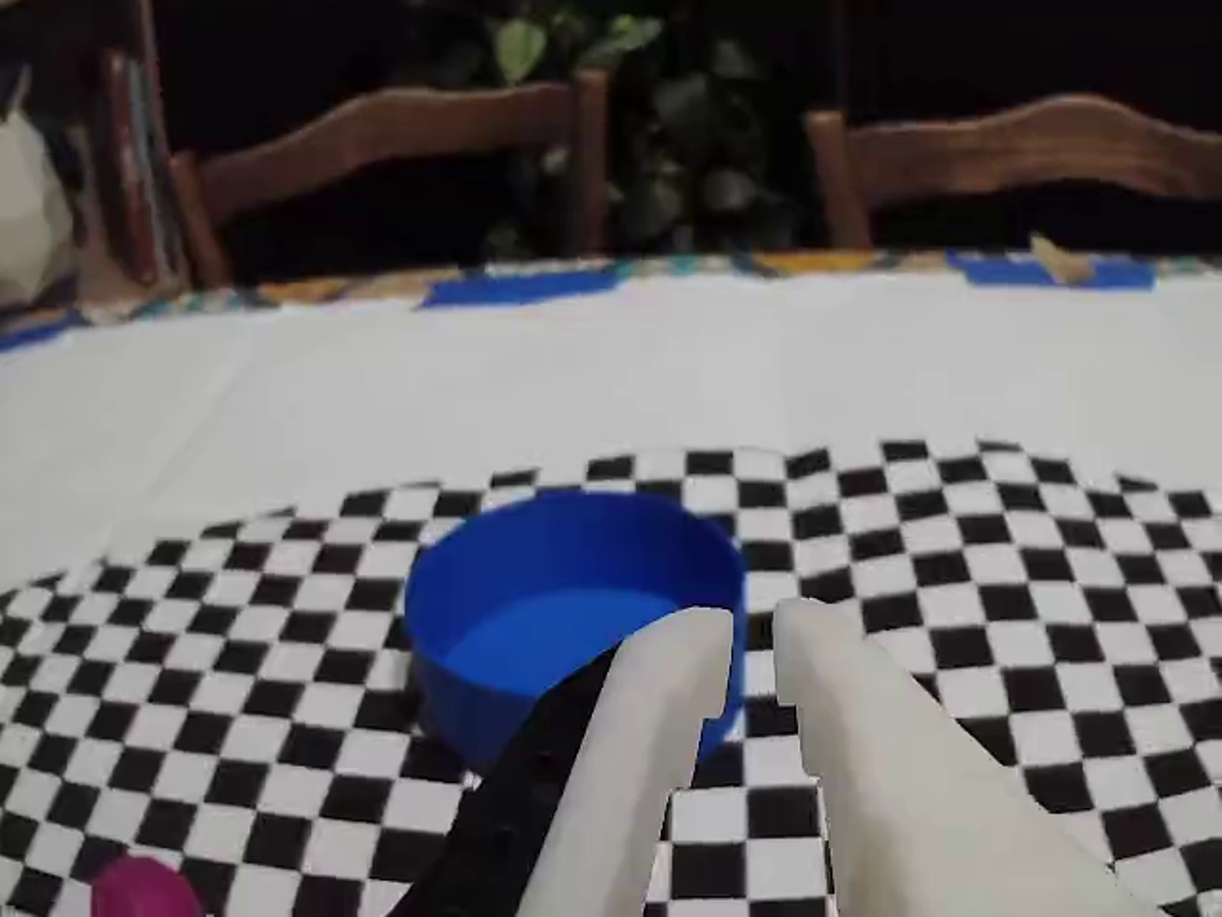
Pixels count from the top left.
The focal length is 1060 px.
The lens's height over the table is 22 centimeters.
